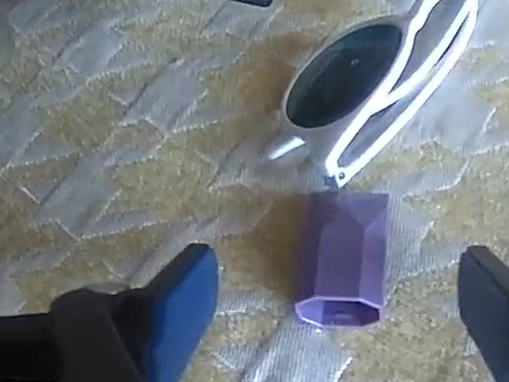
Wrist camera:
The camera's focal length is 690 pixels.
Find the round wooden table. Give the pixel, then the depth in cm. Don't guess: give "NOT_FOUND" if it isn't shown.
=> NOT_FOUND
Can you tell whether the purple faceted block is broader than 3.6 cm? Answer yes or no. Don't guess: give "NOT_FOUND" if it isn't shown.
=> No
